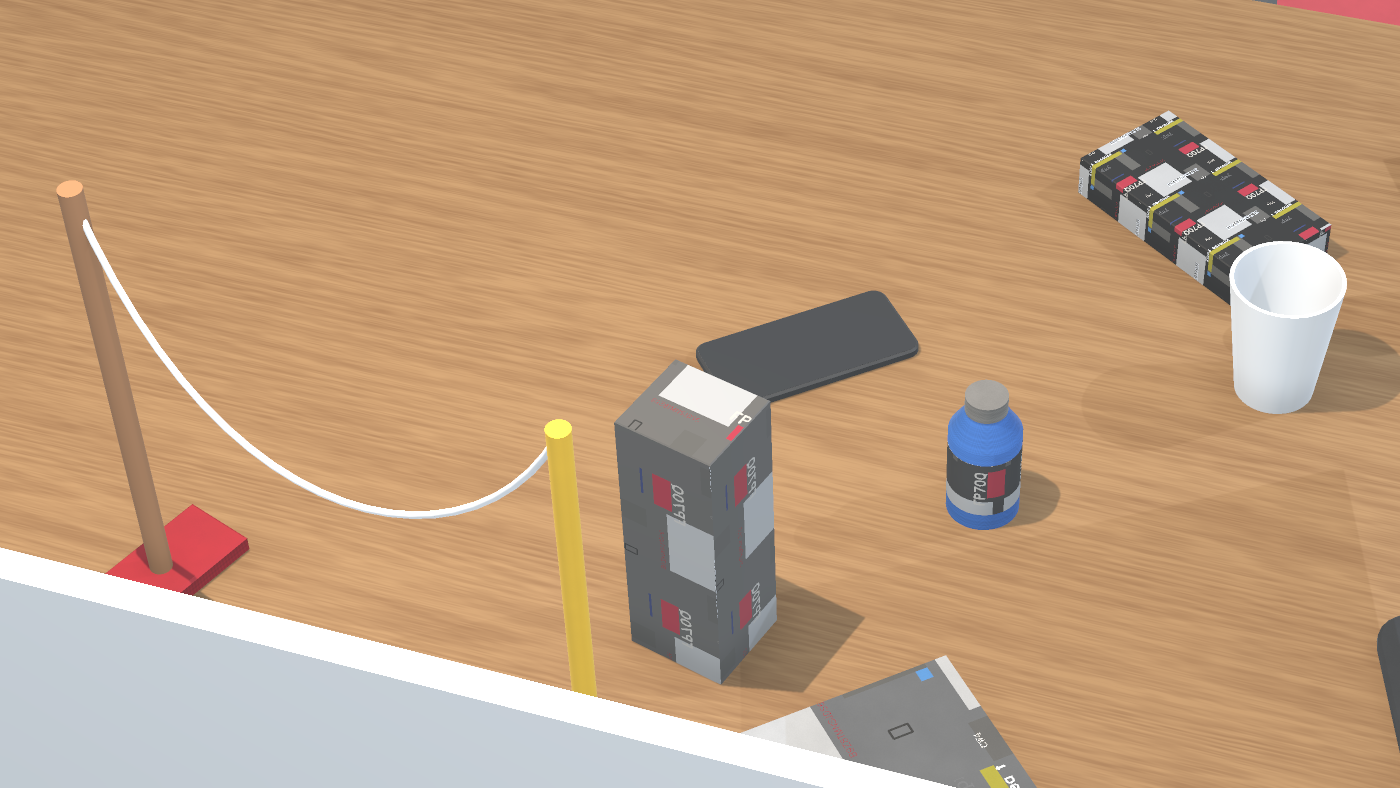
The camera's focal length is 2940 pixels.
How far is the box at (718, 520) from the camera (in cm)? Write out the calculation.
Physical span: about 9.9 cm
Opposite edges: (622, 524), (773, 519)
Span in the image = sqrt((773 - 622)^2 + (524 - 519)^2) = 151 px
Depth = focal length * physical span / span in the image = 2940 * 9.9 / 151 = 192.8 cm
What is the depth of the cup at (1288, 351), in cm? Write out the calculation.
Physical span: about 12.3 cm
Opposite edges: (1288, 241), (1288, 412)
Span in the image = 412 - 241 = 171 px
Depth = focal length * physical span / span in the image = 2940 * 12.3 / 171 = 211.5 cm
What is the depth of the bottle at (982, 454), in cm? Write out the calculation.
Physical span: about 5.1 cm
Opposite edges: (947, 453), (1021, 456)
Span in the image = sqrt((1021 - 947)^2 + (456 - 453)^2) = 74 px
Depth = focal length * physical span / span in the image = 2940 * 5.1 / 74 = 202.6 cm
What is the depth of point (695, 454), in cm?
182.5
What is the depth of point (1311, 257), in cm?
210.1
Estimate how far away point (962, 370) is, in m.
2.173
